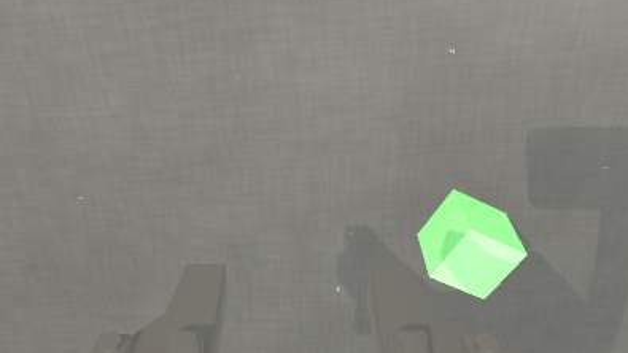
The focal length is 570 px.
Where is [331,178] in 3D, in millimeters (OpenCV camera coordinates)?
(7, 1, 241)

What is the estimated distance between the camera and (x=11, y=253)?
0.259 metres

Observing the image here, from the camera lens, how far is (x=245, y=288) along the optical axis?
0.274 metres

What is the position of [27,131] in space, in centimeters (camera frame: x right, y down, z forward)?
(-11.6, -1.8, 22.5)

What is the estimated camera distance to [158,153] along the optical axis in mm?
232

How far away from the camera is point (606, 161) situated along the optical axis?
0.786 ft

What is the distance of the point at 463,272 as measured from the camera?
0.234 meters

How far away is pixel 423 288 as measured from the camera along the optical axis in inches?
10.87

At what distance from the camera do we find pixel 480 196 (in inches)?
9.75

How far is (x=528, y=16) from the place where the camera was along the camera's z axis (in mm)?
206
